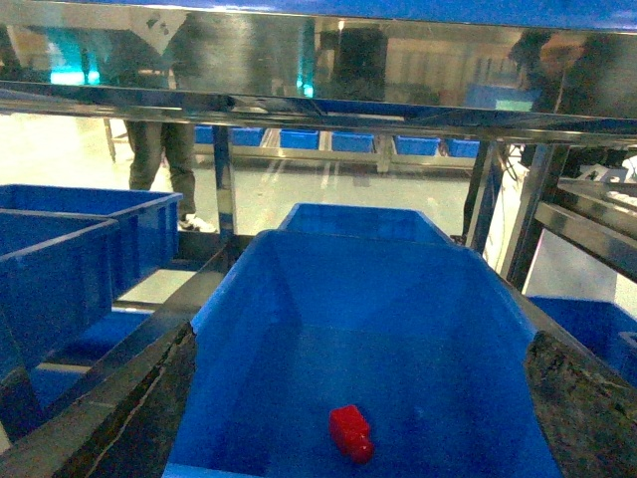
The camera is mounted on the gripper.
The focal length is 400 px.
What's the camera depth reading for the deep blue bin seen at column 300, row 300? 65.9 centimetres
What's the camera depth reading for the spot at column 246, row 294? 50.3 centimetres
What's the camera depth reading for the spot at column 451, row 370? 57.7 centimetres
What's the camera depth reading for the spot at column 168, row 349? 8.6 centimetres
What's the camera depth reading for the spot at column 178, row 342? 8.8 centimetres
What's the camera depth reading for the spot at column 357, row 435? 43.5 centimetres
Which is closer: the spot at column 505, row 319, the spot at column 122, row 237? the spot at column 505, row 319
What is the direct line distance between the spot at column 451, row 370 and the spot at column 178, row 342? 55.7 centimetres
